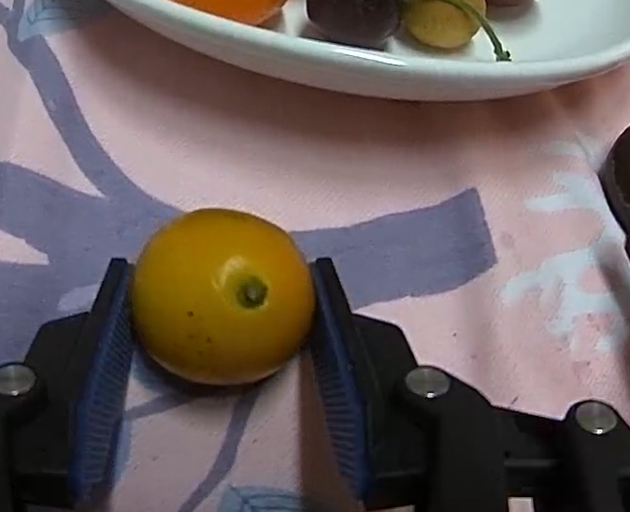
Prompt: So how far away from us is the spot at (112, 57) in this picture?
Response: The camera is 15.8 cm from the spot at (112, 57).

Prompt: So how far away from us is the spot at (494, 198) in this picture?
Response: The camera is 15.0 cm from the spot at (494, 198).

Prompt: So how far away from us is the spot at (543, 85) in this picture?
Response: The camera is 13.6 cm from the spot at (543, 85).

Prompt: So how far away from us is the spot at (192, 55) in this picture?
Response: The camera is 16.2 cm from the spot at (192, 55).

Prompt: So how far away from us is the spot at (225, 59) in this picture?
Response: The camera is 13.5 cm from the spot at (225, 59).

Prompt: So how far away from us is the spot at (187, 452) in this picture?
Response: The camera is 11.4 cm from the spot at (187, 452).

